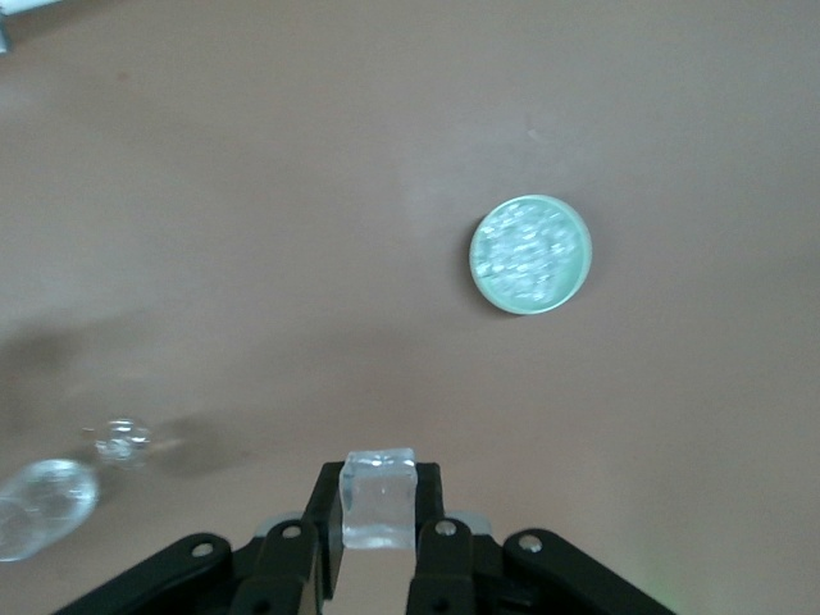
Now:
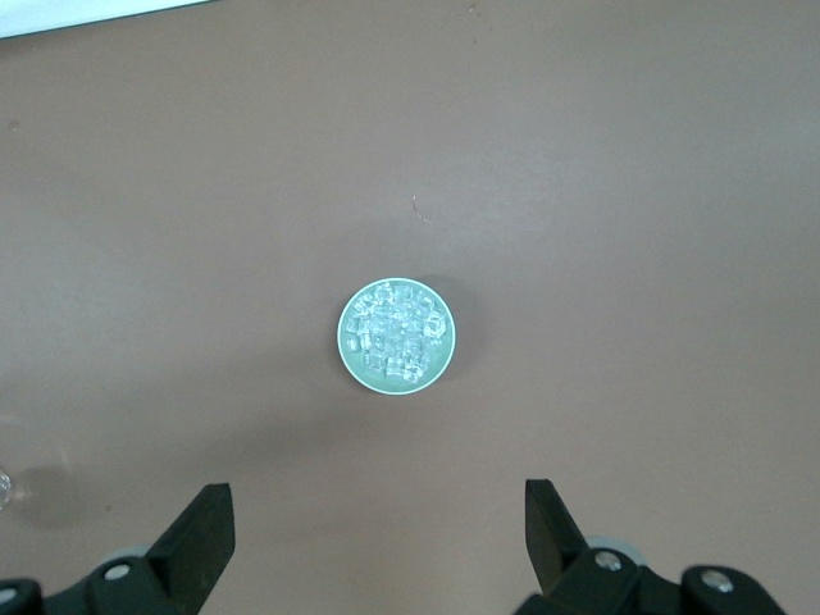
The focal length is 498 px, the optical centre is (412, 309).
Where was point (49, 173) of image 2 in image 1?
[161, 123]
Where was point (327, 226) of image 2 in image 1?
[444, 154]
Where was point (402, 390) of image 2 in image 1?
[537, 308]
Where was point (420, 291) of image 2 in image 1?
[549, 209]
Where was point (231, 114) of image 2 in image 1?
[340, 47]
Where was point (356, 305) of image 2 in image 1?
[485, 229]
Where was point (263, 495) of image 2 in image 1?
[397, 428]
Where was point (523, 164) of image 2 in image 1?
[637, 76]
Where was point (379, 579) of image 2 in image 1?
[515, 501]
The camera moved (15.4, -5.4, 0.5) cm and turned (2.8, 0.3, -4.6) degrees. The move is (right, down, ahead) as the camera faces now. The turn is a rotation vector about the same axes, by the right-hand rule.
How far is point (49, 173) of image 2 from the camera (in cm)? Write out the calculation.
Match in image 1: (161, 123)
Lens distortion: small
With the camera's turn undone = (161, 123) rotated by (-2.8, -0.3, 4.6) degrees = (177, 131)
Parallax in x = 177 − 49 = 128 px
Pixels from centre = 177 − 412 = -235 px
Depth = (focal length × move right − pixels from centre × move ahead) / parallax = (498 × 15.4 − (-235) × 0.5) / 128 = (7669.2 − (-117.5)) / 128 = 7786.7 / 128 = 60.8 cm
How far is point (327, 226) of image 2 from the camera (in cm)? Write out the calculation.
Match in image 1: (444, 154)
Lens distortion: small
With the camera's turn undone = (444, 154) rotated by (-2.8, -0.3, 4.6) degrees = (452, 183)
Parallax in x = 452 − 327 = 125 px
Pixels from centre = 452 − 412 = 40 px
Depth = (focal length × move right − pixels from centre × move ahead) / parallax = (498 × 15.4 − 40 × 0.5) / 125 = (7669.2 − 20) / 125 = 7649.2 / 125 = 61.2 cm
